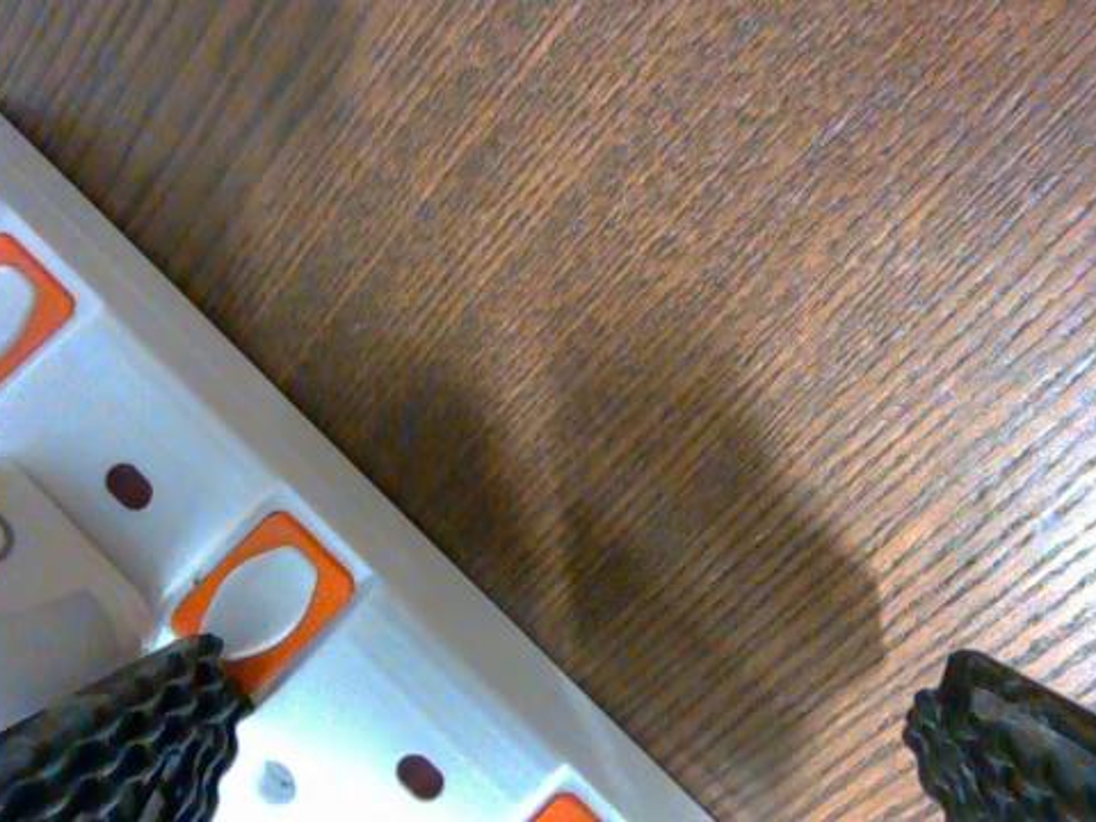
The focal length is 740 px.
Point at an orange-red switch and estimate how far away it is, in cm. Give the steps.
Pixel: (275, 592)
Edges: (221, 561), (305, 645)
Size in the image = √((305 − 221)² + (645 − 561)²) = 119 px
Real size ≈ 1.6 cm
Distance from the camera = focal length × real size ÷ size in the image = 740 × 1.6 ÷ 119 = 9.9 cm
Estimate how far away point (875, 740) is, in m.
0.110
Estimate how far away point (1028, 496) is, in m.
0.101
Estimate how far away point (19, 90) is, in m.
0.121
